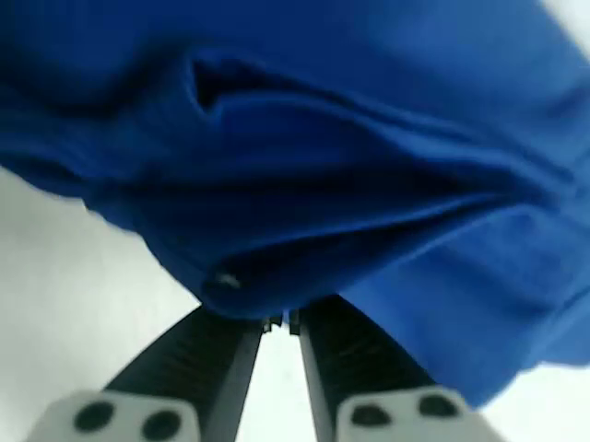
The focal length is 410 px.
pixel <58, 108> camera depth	12.0 cm
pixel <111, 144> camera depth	11.9 cm
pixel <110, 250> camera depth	14.8 cm
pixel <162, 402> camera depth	7.3 cm
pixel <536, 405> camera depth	16.9 cm
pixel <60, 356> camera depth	17.2 cm
